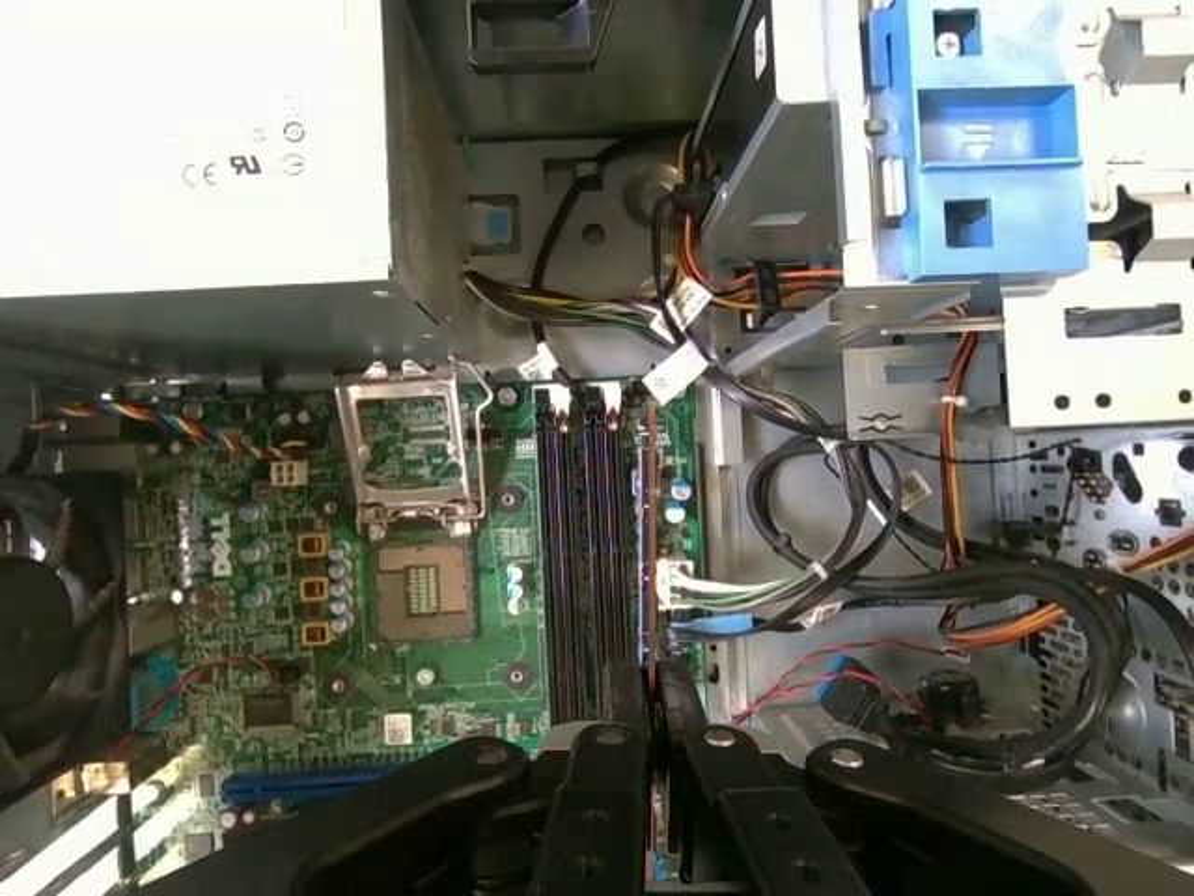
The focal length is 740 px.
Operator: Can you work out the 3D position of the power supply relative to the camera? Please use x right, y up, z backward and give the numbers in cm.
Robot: [-9.5, 7.0, -16.9]
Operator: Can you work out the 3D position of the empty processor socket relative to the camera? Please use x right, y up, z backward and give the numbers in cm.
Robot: [-7.7, -6.2, -31.1]
